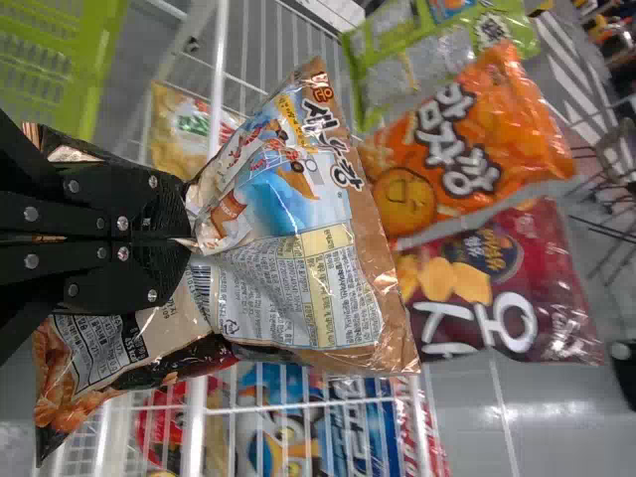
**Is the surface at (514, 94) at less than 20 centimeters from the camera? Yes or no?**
no

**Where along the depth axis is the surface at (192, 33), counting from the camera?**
57.2 centimeters

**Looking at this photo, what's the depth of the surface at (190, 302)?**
18.2 centimeters

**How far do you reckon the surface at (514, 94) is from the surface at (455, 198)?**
11.0 centimeters

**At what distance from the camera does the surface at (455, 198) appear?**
38.3 centimeters

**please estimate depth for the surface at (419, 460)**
41.5 centimeters

